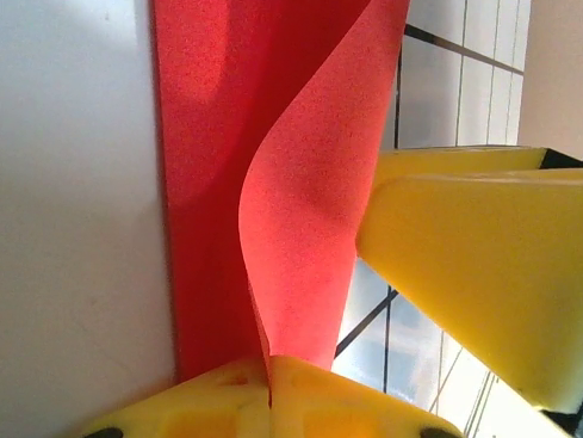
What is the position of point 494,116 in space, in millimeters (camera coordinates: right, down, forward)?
(150, -76, 358)

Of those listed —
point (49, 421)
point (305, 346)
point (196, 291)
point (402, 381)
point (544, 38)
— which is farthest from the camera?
point (544, 38)

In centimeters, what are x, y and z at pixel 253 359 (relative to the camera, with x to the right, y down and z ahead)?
(-0.7, 2.6, 8.8)

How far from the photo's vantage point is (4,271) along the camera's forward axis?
2.17 inches

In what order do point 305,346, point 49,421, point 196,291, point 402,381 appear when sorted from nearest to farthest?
point 49,421, point 196,291, point 305,346, point 402,381

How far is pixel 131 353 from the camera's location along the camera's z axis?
75 millimetres

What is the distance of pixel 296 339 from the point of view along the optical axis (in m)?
0.107

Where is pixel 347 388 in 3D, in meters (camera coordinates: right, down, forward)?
(0.009, 0.027, 0.077)

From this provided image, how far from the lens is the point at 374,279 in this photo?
0.562 ft

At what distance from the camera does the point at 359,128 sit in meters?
0.101

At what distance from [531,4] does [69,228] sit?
52.9 centimetres

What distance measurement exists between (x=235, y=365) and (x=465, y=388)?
1.177ft

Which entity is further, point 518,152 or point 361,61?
point 518,152

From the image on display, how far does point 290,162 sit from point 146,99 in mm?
32

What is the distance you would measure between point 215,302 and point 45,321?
0.032 m

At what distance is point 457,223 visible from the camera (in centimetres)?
7.6

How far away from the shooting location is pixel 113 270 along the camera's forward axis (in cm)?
7.0

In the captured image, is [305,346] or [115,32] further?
[305,346]

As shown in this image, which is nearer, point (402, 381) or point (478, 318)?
point (478, 318)

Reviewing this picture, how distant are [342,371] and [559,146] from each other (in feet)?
1.599

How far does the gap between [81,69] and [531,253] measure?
0.066 metres

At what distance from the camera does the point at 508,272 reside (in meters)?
0.069

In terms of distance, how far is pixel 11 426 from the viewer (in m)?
0.058
